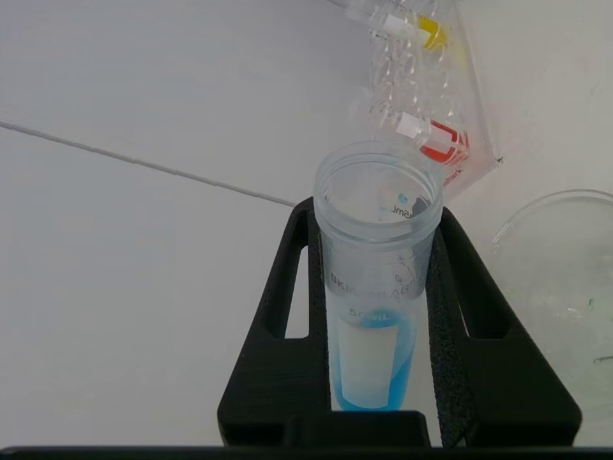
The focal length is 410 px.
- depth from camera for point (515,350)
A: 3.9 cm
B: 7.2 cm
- B
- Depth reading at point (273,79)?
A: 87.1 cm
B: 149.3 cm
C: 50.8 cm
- C
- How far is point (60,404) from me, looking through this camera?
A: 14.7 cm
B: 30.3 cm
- B
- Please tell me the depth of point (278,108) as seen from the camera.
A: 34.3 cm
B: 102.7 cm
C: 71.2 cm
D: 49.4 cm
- D
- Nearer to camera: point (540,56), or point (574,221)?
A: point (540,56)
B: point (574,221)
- B
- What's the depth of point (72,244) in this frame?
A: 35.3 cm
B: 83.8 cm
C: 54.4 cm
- A
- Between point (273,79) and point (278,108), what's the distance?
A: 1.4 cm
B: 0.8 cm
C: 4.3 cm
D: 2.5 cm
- C
